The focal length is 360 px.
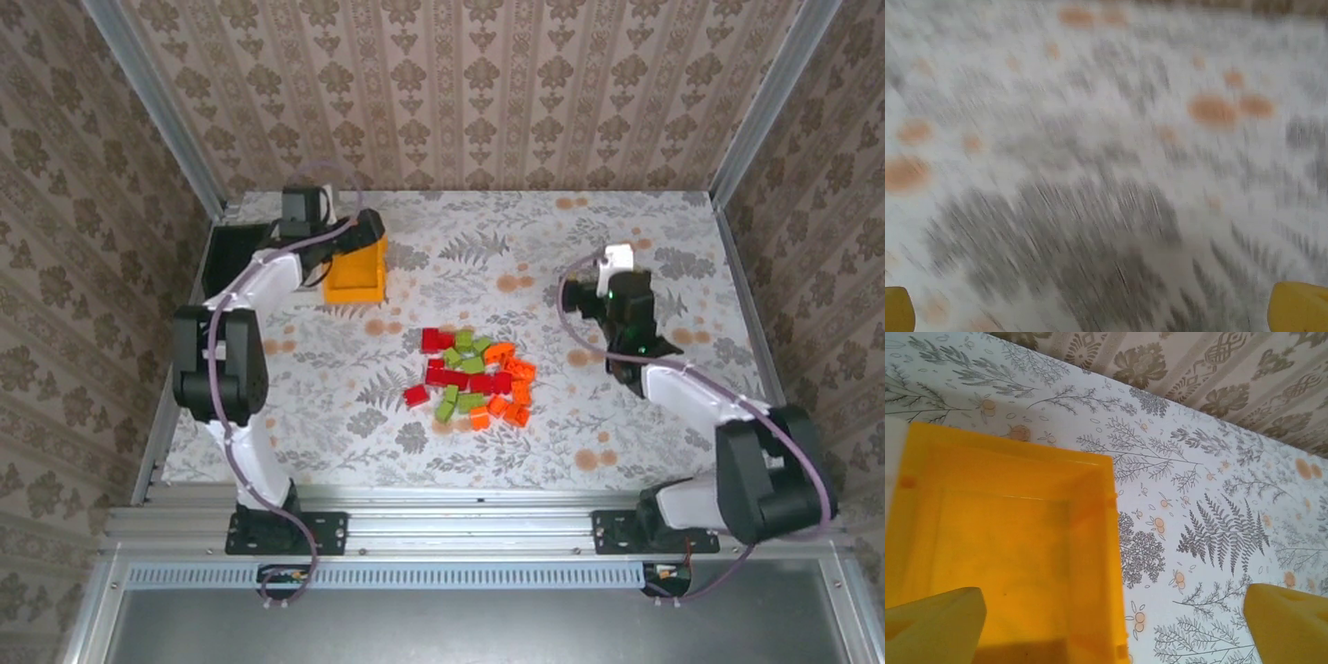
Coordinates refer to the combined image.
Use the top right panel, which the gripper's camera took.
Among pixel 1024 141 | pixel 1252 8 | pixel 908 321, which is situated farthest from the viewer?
pixel 1252 8

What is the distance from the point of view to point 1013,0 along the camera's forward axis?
1.277 feet

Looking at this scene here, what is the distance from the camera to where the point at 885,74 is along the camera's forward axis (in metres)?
0.294

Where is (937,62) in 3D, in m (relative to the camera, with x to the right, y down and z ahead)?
(-0.151, -0.092, 0.310)

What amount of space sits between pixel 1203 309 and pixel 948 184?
17.5 cm

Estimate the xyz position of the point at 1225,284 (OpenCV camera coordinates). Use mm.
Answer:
(68, 68, 211)

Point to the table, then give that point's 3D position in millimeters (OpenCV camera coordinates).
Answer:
(1066, 175), at (-27, 7, 248)

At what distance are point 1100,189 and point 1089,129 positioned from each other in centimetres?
5.6

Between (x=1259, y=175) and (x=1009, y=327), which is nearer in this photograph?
(x=1009, y=327)

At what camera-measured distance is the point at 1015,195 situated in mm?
234

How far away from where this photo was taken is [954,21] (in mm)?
353

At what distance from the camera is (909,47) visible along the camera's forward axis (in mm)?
320

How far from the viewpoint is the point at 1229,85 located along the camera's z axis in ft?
1.081

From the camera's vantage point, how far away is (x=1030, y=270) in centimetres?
20.3

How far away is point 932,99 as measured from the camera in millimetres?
282

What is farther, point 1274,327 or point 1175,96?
point 1175,96

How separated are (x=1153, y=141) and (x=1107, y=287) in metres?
0.119

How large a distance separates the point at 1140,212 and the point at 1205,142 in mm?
86
